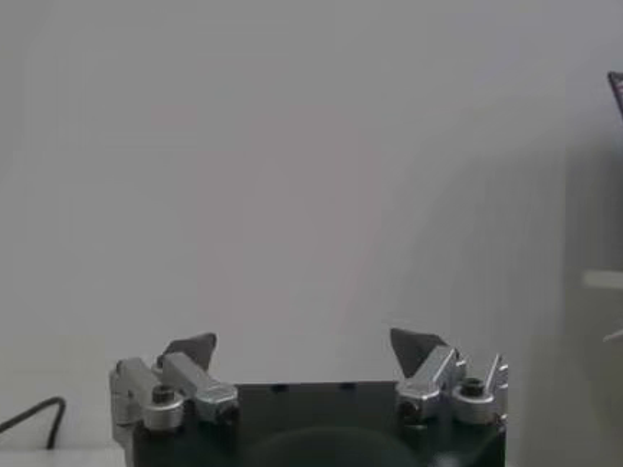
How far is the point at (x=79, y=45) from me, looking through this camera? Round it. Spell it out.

Fifty-three centimetres

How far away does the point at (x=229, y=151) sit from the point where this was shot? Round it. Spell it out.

Fifty-eight centimetres

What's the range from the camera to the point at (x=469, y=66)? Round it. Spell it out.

Sixty-six centimetres

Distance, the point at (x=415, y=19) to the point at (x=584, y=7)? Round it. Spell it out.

Twenty-eight centimetres

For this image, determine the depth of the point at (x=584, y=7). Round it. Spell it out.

Seventy-one centimetres

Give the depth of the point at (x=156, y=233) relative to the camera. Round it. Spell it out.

Fifty-five centimetres

